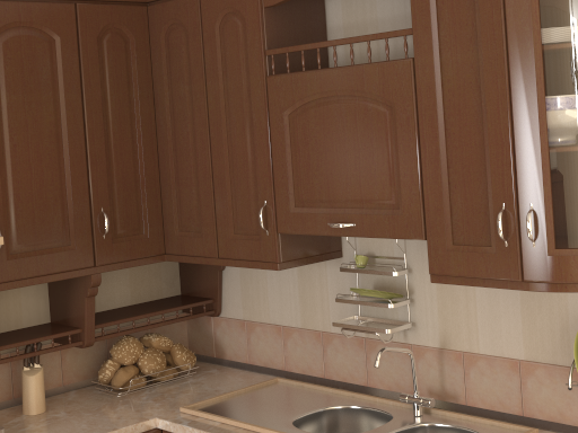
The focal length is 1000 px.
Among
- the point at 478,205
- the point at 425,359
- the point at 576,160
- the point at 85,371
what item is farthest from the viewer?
the point at 85,371

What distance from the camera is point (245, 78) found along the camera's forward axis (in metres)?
3.27

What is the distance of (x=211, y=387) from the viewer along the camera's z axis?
3652 millimetres

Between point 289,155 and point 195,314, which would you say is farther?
point 195,314

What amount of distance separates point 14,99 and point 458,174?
4.87ft

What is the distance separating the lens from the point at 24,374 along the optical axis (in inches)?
137

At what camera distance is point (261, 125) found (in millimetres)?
3231

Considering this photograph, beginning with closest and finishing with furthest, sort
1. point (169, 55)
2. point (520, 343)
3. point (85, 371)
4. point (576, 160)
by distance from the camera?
point (576, 160) → point (520, 343) → point (169, 55) → point (85, 371)

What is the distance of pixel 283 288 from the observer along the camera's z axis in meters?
3.70

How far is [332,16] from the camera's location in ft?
11.0

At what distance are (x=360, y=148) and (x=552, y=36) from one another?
688 millimetres

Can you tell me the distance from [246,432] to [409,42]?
131cm

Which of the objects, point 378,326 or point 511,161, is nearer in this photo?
point 511,161

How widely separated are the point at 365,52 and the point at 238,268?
3.44ft

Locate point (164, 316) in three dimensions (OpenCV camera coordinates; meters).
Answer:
(-0.47, 0.37, 3.80)

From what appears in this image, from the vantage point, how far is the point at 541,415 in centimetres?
296

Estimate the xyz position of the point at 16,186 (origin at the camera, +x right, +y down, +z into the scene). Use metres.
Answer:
(-0.89, -0.10, 3.26)

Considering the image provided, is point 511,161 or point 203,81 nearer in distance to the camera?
point 511,161

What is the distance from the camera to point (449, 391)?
3.19 m

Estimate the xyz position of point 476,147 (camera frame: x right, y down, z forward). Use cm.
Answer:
(50, -18, 265)

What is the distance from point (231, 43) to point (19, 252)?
0.98 meters

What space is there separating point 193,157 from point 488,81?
4.16 feet

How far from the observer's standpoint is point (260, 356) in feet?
12.5
